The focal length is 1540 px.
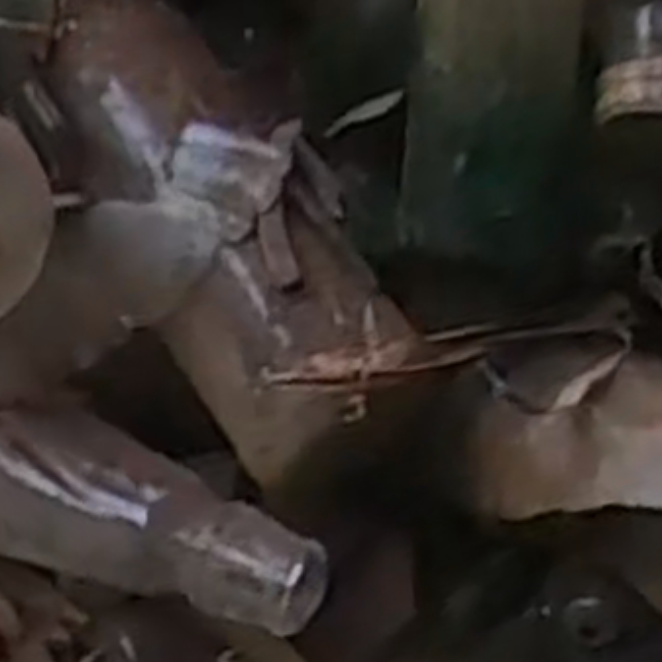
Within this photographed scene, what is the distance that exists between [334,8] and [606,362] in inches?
4.82

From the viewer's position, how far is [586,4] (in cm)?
40.4

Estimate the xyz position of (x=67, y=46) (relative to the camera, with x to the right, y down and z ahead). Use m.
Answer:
(-0.074, -0.080, 0.433)

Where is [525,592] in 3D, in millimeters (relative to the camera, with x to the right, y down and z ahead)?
(59, 79, 467)

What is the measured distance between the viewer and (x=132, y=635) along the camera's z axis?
1.605ft

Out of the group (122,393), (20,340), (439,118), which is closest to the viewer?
(439,118)

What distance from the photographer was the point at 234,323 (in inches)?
16.29

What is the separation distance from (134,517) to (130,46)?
13.2 cm

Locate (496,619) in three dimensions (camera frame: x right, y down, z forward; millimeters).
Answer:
(50, 88, 469)

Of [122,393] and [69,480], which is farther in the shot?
[122,393]

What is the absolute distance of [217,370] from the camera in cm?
41.7

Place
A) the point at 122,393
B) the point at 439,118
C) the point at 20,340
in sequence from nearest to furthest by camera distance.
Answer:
1. the point at 439,118
2. the point at 20,340
3. the point at 122,393

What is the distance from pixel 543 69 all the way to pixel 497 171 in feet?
0.096

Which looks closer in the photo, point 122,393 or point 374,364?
point 374,364

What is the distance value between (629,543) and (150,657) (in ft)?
0.507

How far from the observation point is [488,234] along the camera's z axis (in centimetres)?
40.2

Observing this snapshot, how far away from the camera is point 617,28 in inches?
16.05

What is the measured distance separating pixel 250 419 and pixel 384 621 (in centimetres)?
9.4

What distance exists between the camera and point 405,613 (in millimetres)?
473

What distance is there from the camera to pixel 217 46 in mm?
447

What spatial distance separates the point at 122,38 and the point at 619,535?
20.4cm

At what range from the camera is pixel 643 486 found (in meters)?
0.383
